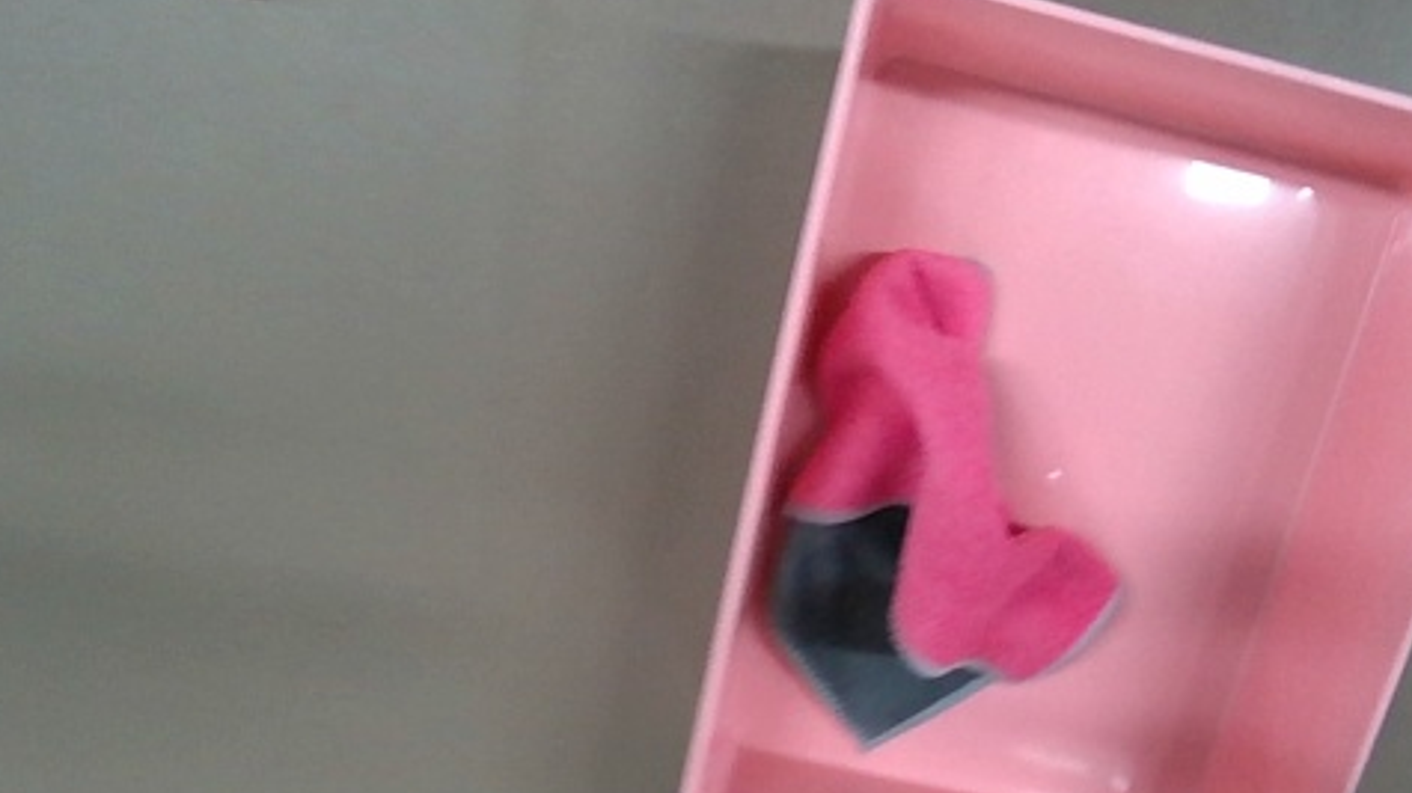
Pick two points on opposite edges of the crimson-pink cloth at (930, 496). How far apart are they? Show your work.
Physical size: about 16.5 cm
Edge pixels: (847, 300), (1008, 677)
Size in the image = sqrt((1008 - 847)^2 + (677 - 300)^2) = 410 px
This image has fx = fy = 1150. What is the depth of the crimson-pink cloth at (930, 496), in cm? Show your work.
Depth = focal length * physical size / size in the image = 1150 * 16.5 / 410 = 46.3 cm
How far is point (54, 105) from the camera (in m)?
0.443
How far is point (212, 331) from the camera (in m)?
0.468
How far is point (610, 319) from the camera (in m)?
0.470
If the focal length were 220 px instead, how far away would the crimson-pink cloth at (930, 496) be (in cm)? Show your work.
Depth = focal length * physical size / size in the image = 220 * 16.5 / 410 = 8.9 cm
